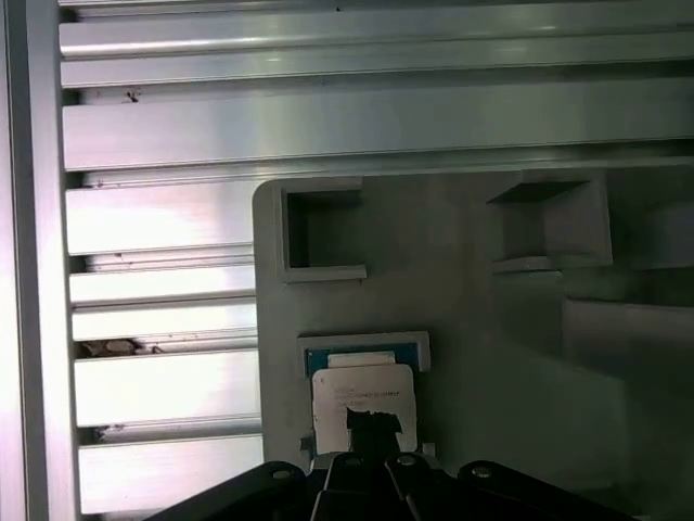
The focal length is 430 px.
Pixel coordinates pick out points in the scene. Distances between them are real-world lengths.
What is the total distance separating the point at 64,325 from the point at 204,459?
3.55 inches

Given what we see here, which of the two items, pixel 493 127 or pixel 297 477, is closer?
pixel 297 477

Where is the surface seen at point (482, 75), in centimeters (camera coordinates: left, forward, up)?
(-6.7, 20.9, 9.3)

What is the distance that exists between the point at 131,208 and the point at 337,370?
0.122 m

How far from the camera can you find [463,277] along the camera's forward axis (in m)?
0.197

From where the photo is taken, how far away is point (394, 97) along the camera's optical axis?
20.6cm

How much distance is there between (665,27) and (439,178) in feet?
0.458

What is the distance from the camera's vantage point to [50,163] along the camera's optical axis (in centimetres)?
20.0

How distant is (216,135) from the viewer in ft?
0.666

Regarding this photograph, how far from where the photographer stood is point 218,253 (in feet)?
0.661

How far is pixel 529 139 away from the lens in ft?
0.680

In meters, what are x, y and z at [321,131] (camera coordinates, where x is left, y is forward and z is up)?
(0.011, 0.205, 0.064)

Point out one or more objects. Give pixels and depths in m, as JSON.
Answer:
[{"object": "cpu", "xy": [359, 389], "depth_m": 0.181}, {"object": "fixture", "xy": [489, 327], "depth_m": 0.197}]

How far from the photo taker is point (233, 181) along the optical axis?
202mm

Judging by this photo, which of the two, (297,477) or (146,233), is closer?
(297,477)

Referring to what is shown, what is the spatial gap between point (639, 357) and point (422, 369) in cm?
8.0

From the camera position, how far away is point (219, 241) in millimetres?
201
